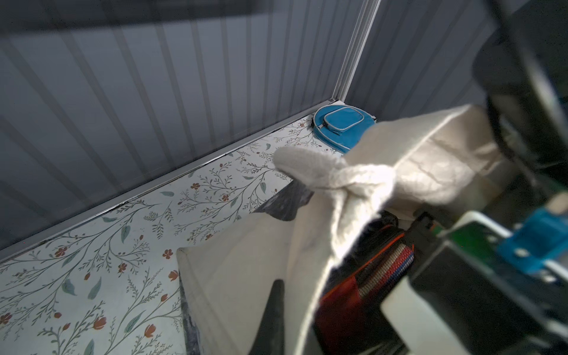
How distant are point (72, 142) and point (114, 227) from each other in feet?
0.51

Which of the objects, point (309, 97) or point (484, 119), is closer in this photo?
point (484, 119)

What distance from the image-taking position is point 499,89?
0.317 feet

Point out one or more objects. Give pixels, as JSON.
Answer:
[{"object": "woven loop handle", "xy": [310, 166]}]

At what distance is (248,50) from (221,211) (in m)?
0.33

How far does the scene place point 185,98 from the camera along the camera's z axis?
0.40 meters

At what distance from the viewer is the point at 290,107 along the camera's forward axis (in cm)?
65.5

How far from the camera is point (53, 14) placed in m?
0.24

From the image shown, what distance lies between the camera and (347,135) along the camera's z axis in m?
0.59

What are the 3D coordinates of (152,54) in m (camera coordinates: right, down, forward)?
(-0.214, -0.187, 0.324)

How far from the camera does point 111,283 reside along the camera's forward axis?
326mm

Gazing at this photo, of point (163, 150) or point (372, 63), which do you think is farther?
point (372, 63)

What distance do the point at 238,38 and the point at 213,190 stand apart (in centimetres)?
30.6

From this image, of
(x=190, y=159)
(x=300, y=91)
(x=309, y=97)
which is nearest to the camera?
(x=190, y=159)

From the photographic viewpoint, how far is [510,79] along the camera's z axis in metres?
0.09

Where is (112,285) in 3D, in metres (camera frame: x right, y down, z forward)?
(-0.281, 0.166, 0.325)

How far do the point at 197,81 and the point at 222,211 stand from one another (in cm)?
25.2

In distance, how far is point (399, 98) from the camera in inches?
25.89
